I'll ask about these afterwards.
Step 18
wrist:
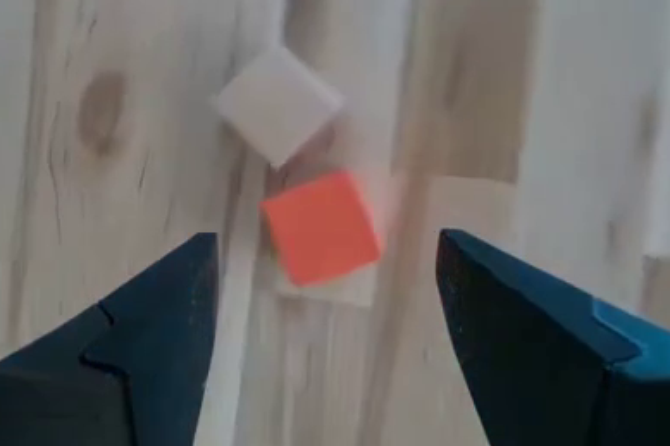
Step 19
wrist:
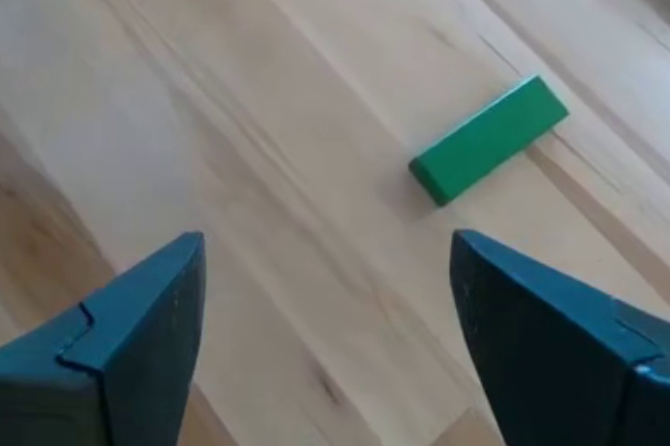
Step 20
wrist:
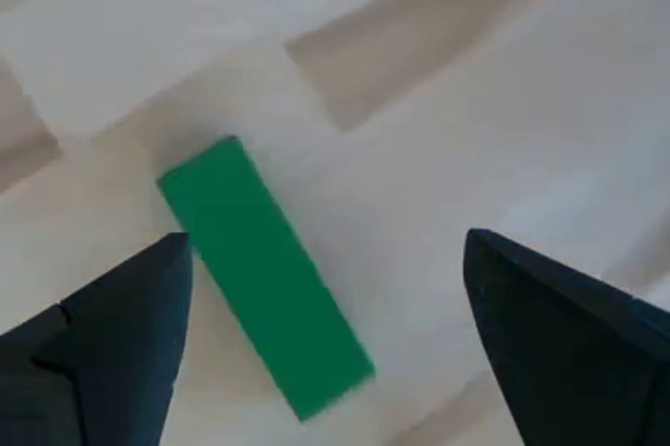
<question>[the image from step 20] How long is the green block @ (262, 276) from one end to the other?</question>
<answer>8 cm</answer>
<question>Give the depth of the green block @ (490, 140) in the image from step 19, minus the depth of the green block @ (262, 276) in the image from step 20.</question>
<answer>10 cm</answer>
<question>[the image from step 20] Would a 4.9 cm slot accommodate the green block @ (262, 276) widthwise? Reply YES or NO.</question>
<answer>YES</answer>
